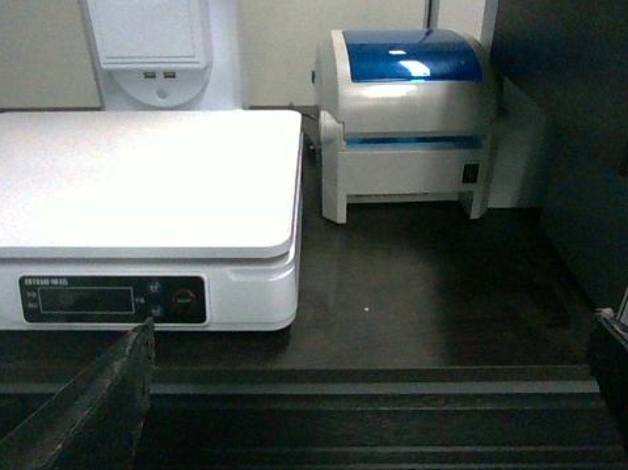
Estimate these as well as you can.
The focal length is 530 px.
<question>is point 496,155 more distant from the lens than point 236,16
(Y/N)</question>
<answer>N.</answer>
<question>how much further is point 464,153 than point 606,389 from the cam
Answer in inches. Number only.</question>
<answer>16.7</answer>
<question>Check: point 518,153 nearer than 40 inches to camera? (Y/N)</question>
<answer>Y.</answer>
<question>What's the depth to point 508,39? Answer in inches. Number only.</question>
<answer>18.5</answer>
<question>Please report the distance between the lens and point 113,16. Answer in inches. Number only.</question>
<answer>22.9</answer>
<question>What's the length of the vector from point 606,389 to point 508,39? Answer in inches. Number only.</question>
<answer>17.5</answer>
